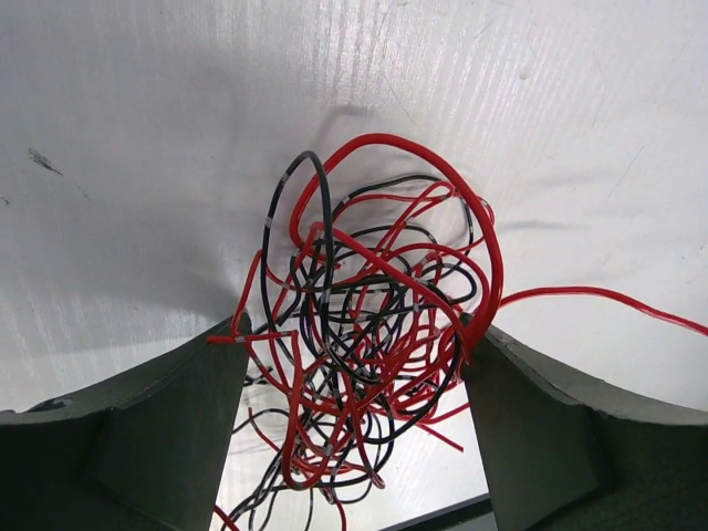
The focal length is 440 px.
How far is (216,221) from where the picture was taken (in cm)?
12.2

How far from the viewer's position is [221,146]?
110mm

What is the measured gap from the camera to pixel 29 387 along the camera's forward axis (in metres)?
0.13

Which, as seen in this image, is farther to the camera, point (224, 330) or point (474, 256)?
point (474, 256)

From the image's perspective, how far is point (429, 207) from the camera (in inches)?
5.81

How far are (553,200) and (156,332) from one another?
152 millimetres

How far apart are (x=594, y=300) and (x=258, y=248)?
18.3cm

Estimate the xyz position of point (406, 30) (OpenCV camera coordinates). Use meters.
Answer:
(0.013, -0.062, 0.110)

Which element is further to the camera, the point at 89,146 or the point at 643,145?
the point at 643,145

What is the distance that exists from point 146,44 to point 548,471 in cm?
11.8

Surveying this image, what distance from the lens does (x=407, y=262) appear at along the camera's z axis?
0.16 metres

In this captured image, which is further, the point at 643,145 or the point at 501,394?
the point at 643,145

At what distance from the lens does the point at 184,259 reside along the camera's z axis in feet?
0.41

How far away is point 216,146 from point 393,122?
5.0 centimetres

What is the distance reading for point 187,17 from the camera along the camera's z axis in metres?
0.09

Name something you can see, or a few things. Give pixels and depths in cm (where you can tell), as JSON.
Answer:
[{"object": "white table", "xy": [165, 111], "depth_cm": 10.0}, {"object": "cables", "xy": [365, 332]}]

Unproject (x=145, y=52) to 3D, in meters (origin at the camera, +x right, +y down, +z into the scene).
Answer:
(-0.046, -0.047, 0.092)

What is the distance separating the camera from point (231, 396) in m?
0.13
